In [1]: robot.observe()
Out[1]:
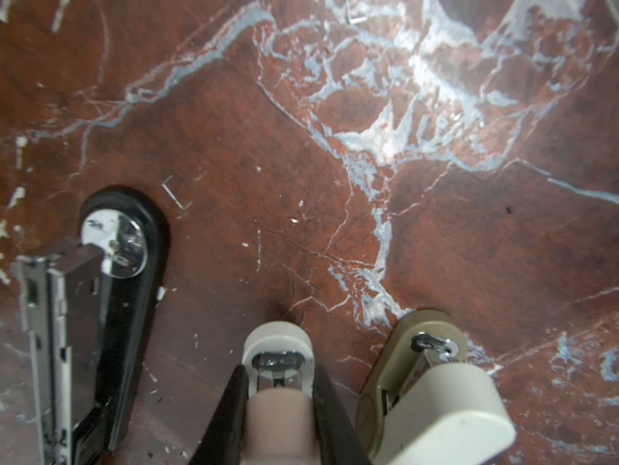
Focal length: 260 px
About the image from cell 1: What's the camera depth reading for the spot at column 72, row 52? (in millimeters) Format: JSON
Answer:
{"value_mm": 86}
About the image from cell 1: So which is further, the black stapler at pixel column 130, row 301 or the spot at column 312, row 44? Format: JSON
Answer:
{"value": "black stapler at pixel column 130, row 301"}
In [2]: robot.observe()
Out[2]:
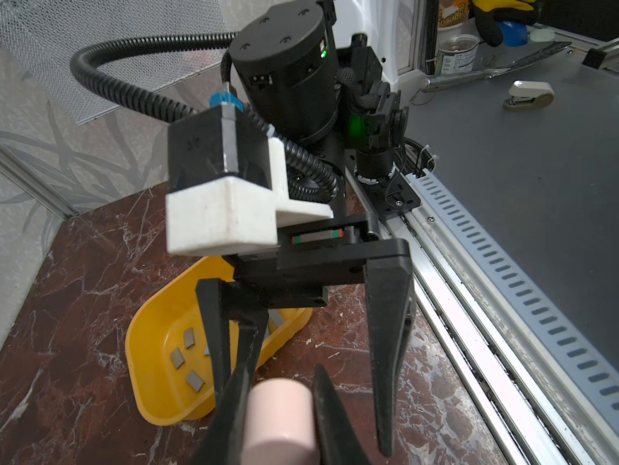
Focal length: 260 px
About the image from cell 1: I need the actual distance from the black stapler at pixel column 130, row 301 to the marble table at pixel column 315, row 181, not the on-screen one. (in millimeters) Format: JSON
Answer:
{"value_mm": 95}
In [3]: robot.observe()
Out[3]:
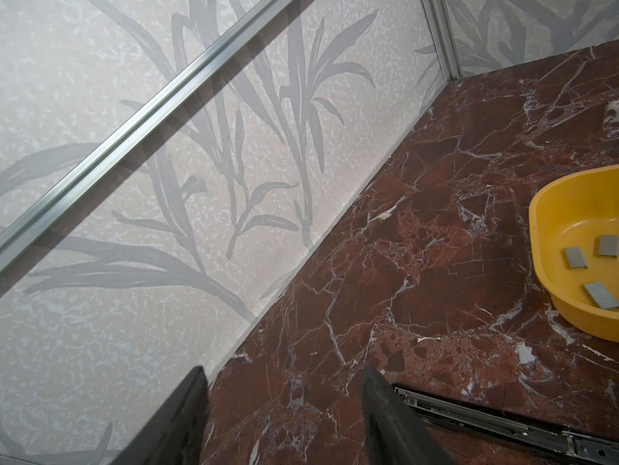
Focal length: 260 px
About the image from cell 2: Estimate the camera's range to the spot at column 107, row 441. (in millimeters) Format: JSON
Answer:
{"value_mm": 313}
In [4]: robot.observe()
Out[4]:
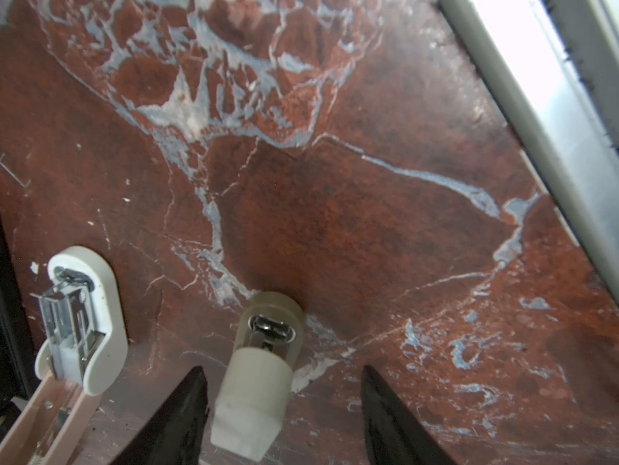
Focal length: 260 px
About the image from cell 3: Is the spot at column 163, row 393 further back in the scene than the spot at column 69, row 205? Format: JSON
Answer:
{"value": true}
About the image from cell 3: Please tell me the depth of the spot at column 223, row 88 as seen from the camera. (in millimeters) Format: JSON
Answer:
{"value_mm": 453}
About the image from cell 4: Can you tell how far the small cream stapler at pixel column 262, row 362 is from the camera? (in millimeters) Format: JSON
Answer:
{"value_mm": 80}
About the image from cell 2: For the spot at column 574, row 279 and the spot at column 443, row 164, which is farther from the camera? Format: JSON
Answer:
{"value": "spot at column 443, row 164"}
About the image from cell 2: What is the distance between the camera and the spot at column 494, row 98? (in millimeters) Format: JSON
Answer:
{"value_mm": 561}
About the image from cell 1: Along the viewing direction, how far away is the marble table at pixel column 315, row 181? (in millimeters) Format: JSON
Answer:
{"value_mm": 100}
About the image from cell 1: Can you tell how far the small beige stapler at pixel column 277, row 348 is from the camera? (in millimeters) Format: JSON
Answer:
{"value_mm": 94}
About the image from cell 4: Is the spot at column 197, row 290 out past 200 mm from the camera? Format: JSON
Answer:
{"value": false}
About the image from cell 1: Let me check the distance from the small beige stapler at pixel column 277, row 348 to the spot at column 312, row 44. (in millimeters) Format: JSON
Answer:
{"value_mm": 97}
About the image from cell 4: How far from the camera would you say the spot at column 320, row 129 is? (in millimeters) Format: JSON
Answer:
{"value_mm": 80}
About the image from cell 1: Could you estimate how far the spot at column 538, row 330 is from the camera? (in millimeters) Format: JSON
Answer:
{"value_mm": 118}
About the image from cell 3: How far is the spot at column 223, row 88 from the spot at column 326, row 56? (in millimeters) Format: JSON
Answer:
{"value_mm": 244}
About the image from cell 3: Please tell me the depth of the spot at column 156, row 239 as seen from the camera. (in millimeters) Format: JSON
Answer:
{"value_mm": 435}
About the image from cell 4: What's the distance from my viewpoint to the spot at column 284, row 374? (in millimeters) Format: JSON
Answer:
{"value_mm": 83}
